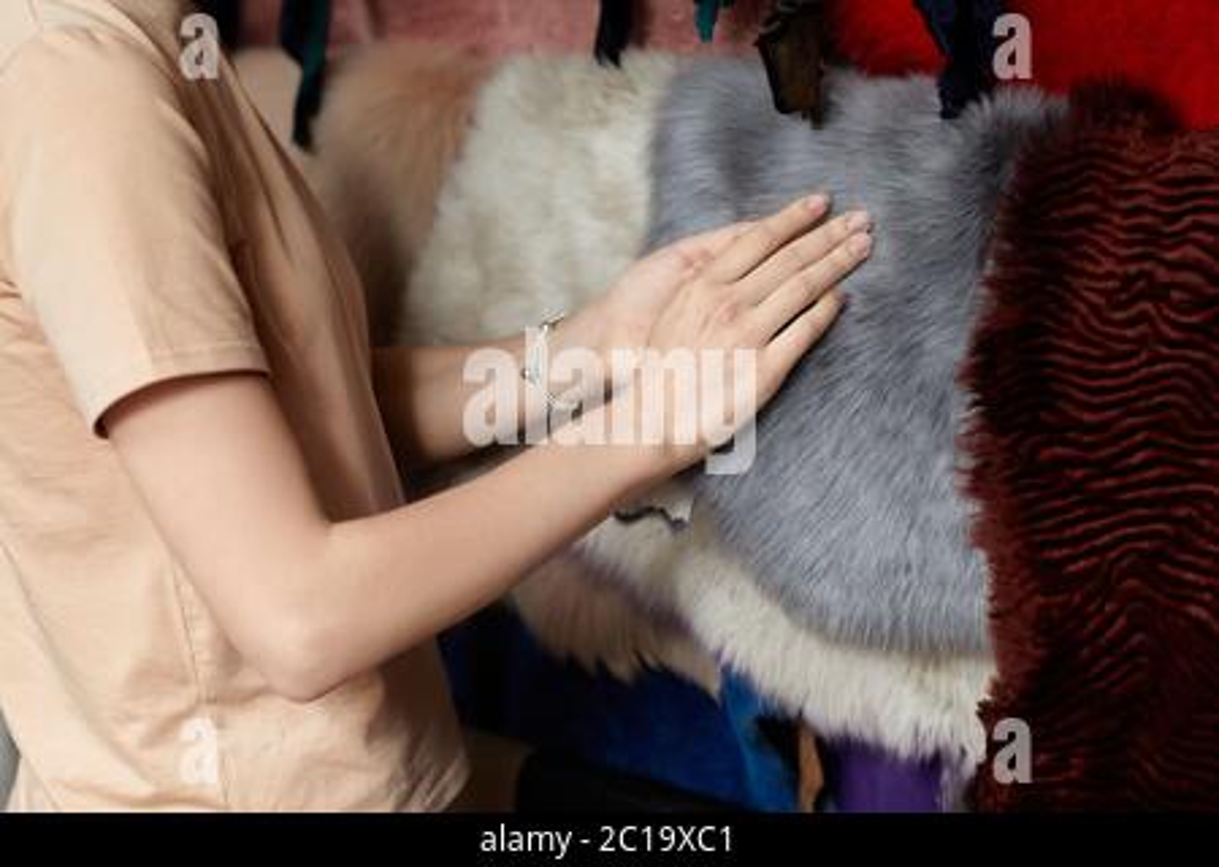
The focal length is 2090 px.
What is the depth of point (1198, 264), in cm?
119.8
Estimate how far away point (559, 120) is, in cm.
149.3
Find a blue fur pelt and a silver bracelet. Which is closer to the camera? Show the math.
Blue fur pelt: at (884, 353), depth ≈ 130.1 cm
Silver bracelet: at (543, 364), depth ≈ 145.4 cm
Comparison: 130.1 < 145.4
Closer to the camera: blue fur pelt
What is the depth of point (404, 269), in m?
1.618
